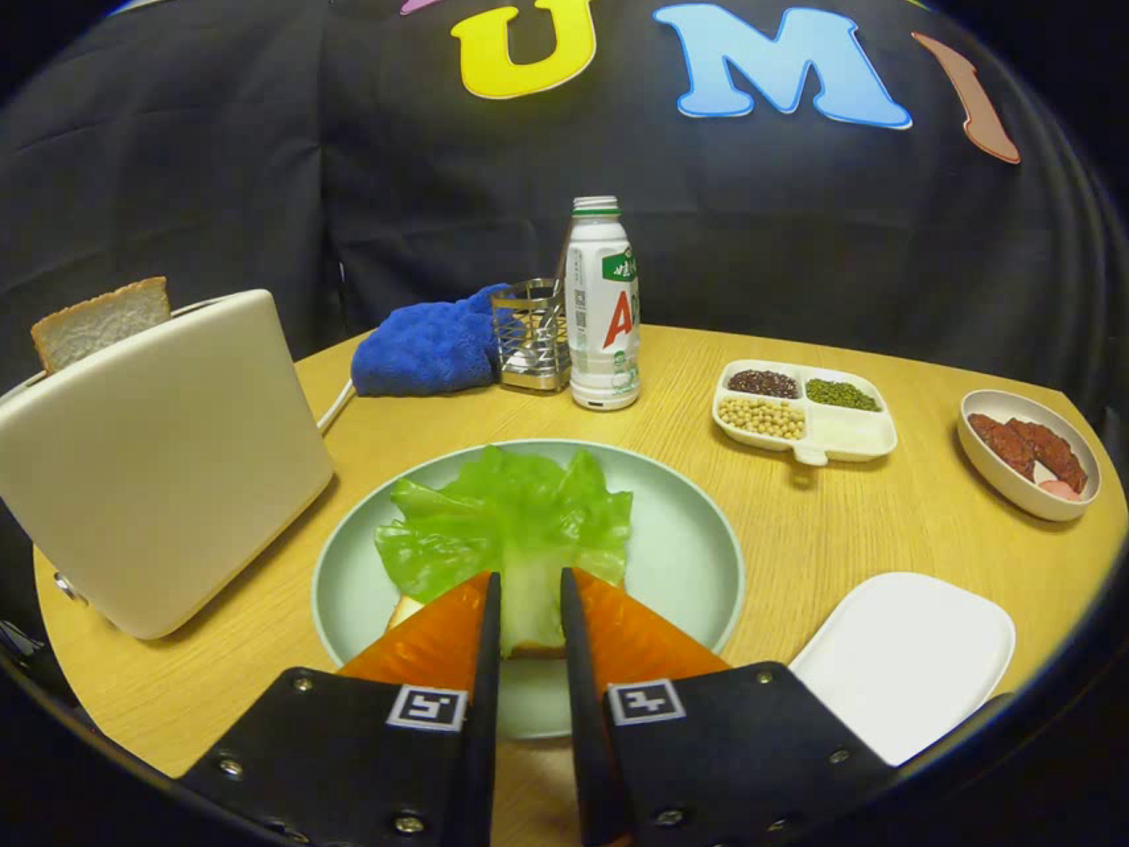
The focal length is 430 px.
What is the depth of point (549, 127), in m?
0.582
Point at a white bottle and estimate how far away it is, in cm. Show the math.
Position in the image: (602, 287)
Edges: (565, 305), (638, 301)
Span in the image = sqrt((638 - 565)^2 + (305 - 301)^2) = 73 px
True span ≈ 6.2 cm
Distance = focal length * true span / span in the image = 430 * 6.2 / 73 = 36.5 cm
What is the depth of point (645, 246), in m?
0.616
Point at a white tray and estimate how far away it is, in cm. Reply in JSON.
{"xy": [849, 436], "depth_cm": 28.1}
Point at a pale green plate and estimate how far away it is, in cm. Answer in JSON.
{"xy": [684, 578], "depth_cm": 19.2}
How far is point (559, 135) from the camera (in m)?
0.583
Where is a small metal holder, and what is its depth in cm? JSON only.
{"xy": [532, 333], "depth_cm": 41.9}
